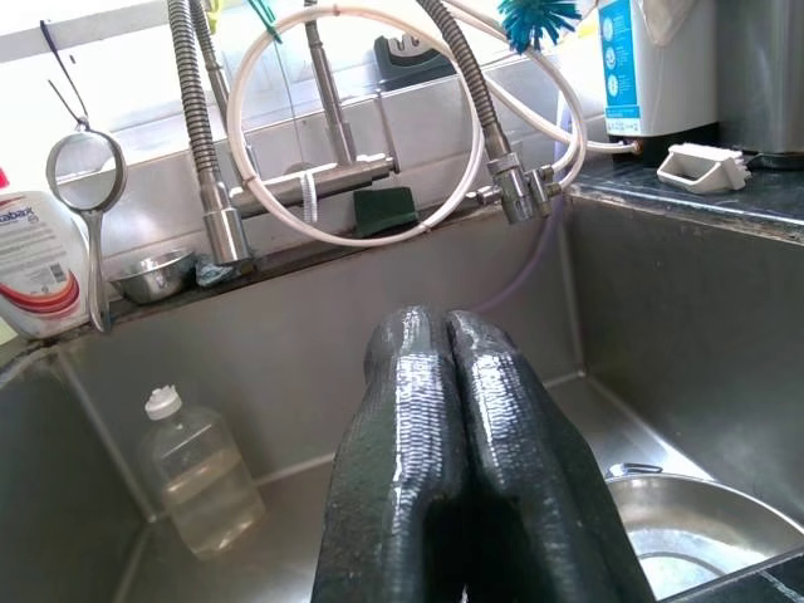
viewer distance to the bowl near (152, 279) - 19.1 inches.
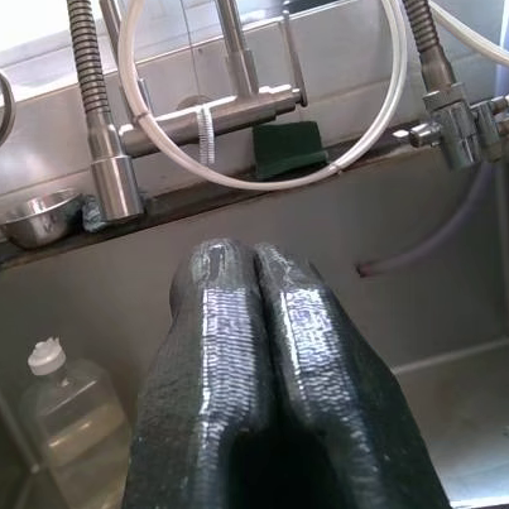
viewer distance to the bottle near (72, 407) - 17.0 inches.
